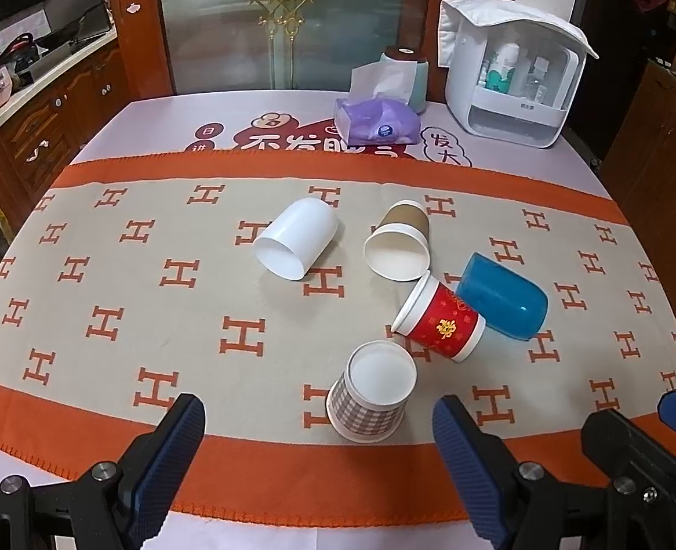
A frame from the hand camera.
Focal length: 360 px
Of the white cup at (297,243) and the red paper cup at (440,325), which is a longer way from the camera?
white cup
in the picture how much farther away pixel (93,132) is than the purple tissue pack at (376,122)
Answer in centimeters. Number only.
94.2
Is it the checked paper cup at (371,393) or the brown paper cup at (399,246) that's closer to the camera?
checked paper cup
For this image, determine the depth of the white storage box at (512,71). Answer in centimeters. Number only.
58.3
Please estimate how far the purple tissue pack at (376,122) lies from the white storage box at (512,71). Answer in centimeters. Number only.
33.0
